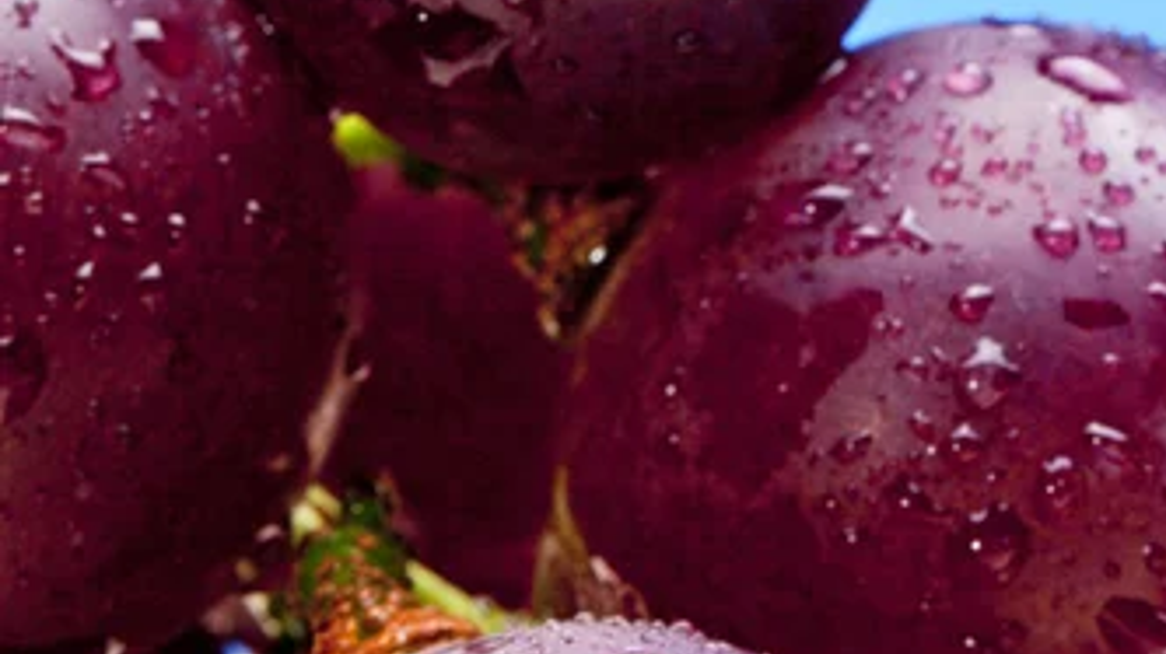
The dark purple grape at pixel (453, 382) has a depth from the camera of 110 millimeters.
